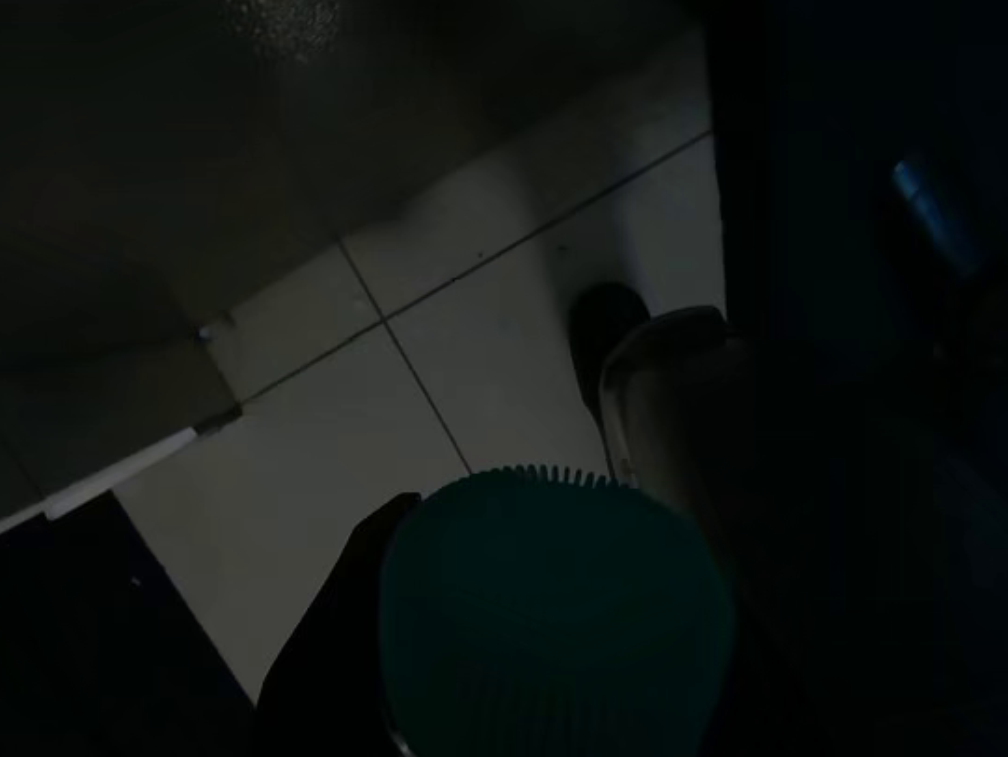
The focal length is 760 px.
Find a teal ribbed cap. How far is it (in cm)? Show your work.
Pixel: (558, 625)
Edges: (381, 646), (729, 646)
Span in the image = 729 - 381 = 348 px
True span ≈ 3.2 cm
Distance from the camera = focal length · true span / span in the image = 760 · 3.2 / 348 = 7.0 cm
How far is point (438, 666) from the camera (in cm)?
6.6
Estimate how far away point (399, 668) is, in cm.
6.7
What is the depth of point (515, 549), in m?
0.073
